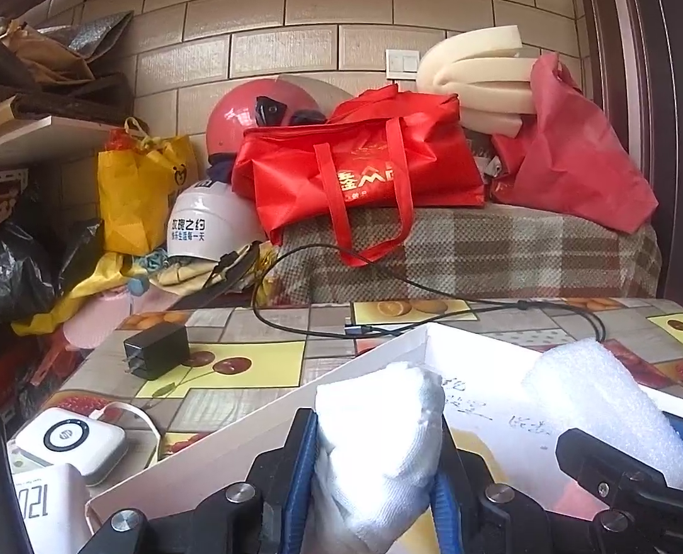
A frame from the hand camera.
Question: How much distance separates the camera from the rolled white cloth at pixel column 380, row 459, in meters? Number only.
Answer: 0.084

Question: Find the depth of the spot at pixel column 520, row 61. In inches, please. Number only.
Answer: 23.3

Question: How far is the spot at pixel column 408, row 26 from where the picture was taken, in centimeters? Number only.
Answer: 84.1

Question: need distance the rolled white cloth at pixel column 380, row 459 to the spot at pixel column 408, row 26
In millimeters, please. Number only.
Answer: 1039

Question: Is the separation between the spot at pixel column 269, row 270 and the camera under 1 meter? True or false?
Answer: True

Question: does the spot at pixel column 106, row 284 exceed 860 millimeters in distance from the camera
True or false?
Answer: False

